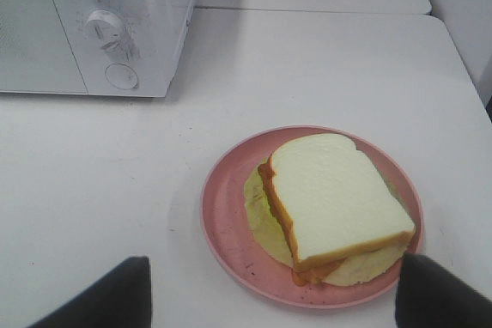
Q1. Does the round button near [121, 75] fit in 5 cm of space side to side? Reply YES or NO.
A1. YES.

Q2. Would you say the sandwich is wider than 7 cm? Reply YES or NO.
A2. YES.

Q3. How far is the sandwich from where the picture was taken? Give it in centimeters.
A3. Approximately 36.8 cm.

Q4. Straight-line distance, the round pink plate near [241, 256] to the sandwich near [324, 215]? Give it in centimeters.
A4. Approximately 8.7 cm.

